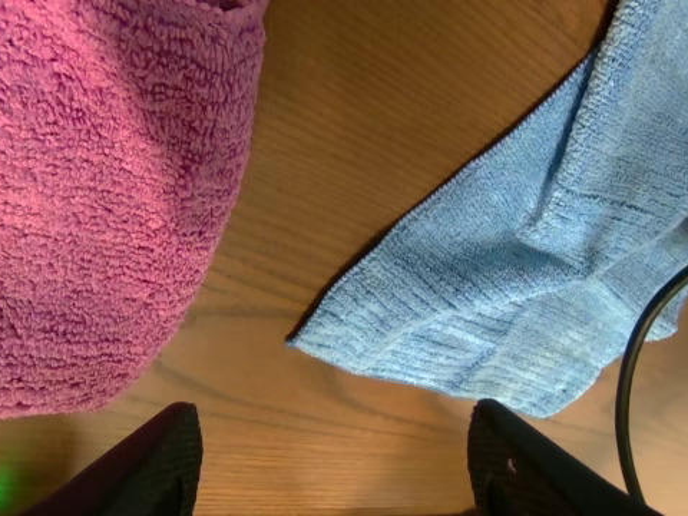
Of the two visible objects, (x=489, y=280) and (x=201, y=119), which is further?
(x=489, y=280)

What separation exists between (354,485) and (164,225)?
0.32 meters

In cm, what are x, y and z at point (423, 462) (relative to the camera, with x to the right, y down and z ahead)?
(6.6, 17.1, 39.1)

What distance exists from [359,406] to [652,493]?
62.7cm

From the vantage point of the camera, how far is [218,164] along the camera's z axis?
0.397 feet

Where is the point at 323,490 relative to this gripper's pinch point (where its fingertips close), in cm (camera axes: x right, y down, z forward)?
(-1.2, 14.6, 26.3)

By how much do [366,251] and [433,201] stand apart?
0.142 feet

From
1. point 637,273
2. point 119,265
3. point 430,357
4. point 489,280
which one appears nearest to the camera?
point 119,265

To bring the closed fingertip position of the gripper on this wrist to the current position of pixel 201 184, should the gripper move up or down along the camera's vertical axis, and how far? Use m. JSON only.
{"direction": "up", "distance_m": 0.053}

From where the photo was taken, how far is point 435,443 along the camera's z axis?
1.253 feet

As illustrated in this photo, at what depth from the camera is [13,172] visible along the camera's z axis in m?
0.11

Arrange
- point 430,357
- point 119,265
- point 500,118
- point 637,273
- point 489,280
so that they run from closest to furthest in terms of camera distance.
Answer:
point 119,265, point 500,118, point 489,280, point 430,357, point 637,273

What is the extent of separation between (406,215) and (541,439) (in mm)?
176

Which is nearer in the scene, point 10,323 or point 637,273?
point 10,323

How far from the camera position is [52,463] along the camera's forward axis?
0.806 ft

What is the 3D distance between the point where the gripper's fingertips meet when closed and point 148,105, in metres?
0.08

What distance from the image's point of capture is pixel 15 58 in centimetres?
9.5

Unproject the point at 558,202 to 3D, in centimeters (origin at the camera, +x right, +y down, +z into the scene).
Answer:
(12.5, -3.2, 27.6)

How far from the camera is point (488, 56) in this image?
0.692ft

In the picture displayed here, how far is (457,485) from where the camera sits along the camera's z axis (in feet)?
1.44

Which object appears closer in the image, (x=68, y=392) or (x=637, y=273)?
(x=68, y=392)

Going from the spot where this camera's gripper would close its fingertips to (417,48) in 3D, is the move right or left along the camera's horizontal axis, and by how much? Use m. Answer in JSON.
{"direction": "right", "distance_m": 0.036}

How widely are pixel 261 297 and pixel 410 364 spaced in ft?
0.40

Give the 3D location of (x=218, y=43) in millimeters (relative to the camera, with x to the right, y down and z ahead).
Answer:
(-26, -45, 96)

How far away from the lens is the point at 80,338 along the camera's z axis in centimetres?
13.4

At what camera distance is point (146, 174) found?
0.12 meters

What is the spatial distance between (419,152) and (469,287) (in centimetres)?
9.8
